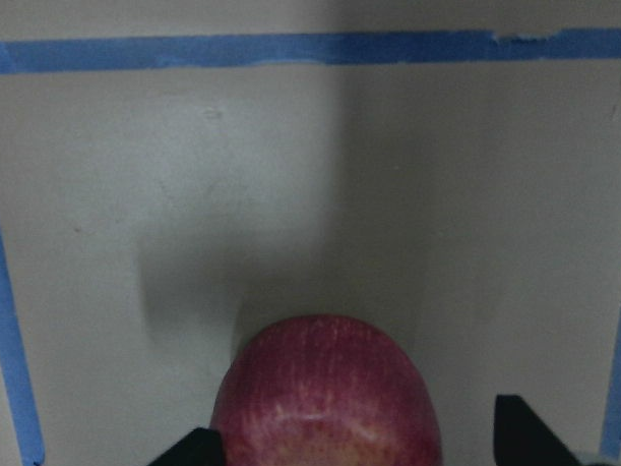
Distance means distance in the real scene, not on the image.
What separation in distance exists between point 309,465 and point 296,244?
7.2cm

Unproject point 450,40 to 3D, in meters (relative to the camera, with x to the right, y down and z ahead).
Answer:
(0.046, -0.063, 0.155)

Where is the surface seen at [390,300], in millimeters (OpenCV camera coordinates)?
(30, 26, 178)

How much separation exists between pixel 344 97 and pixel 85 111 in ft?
0.279

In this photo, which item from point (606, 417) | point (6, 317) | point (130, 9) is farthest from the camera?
point (606, 417)

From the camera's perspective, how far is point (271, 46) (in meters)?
0.153

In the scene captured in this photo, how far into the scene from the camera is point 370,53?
0.155 m

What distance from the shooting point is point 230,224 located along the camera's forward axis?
16.7cm

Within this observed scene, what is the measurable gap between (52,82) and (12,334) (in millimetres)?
92

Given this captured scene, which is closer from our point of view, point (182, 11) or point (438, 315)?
point (182, 11)

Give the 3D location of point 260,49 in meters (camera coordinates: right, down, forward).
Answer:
(-0.016, -0.059, 0.153)

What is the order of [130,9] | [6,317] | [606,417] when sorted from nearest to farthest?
[130,9]
[6,317]
[606,417]

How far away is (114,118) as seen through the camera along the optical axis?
0.511ft

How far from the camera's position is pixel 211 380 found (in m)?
0.182

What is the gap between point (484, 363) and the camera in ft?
0.612

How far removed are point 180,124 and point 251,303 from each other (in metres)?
0.068

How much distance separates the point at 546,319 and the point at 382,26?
0.411 feet

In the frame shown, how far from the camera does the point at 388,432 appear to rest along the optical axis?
133mm

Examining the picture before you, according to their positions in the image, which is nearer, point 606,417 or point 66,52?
point 66,52

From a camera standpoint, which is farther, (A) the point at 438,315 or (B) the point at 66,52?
(A) the point at 438,315

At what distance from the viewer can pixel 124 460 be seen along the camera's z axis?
189mm

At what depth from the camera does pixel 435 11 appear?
15.3cm

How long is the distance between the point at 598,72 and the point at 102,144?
169 mm
